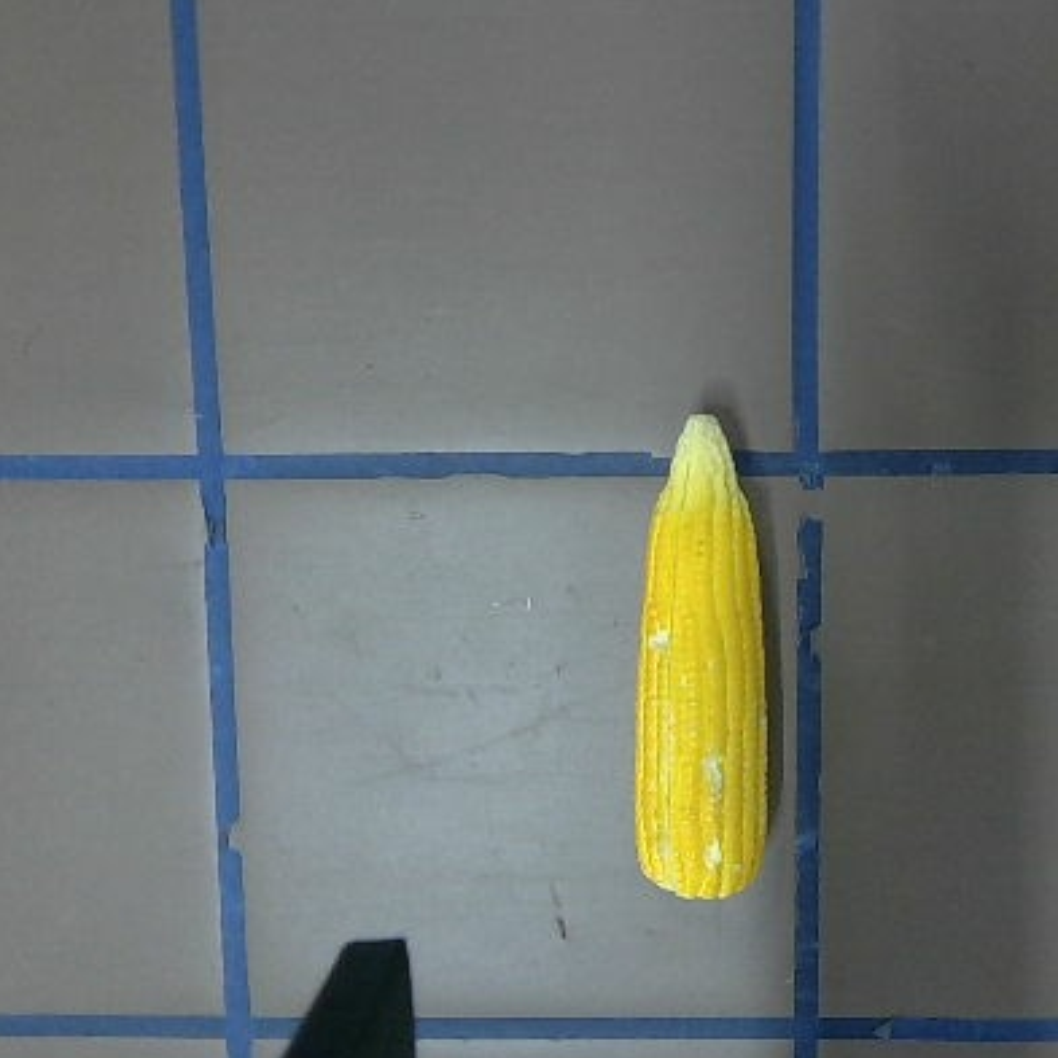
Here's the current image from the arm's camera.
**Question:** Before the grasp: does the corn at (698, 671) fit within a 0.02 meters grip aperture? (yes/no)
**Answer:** no

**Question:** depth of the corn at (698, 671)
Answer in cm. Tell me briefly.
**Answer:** Along the camera's viewing axis, the corn at (698, 671) is 45.3 centimeters out.

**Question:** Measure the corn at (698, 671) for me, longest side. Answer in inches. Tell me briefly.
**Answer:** At full length, the corn at (698, 671) measures close to 7.1 inches.

